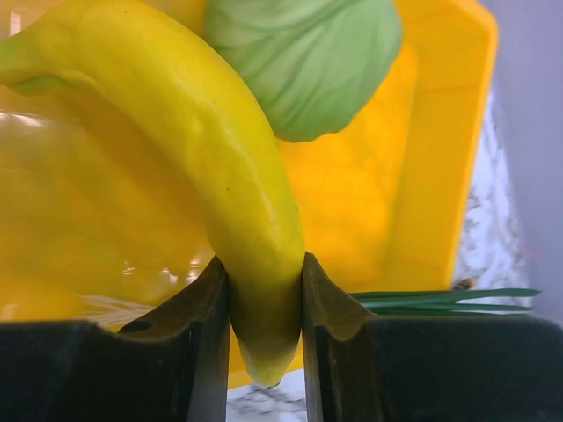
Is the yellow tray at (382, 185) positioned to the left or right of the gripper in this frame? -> Right
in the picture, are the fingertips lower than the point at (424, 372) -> No
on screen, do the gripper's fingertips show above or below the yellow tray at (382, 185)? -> Below
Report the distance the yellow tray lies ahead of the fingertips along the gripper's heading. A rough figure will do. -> 13 centimetres
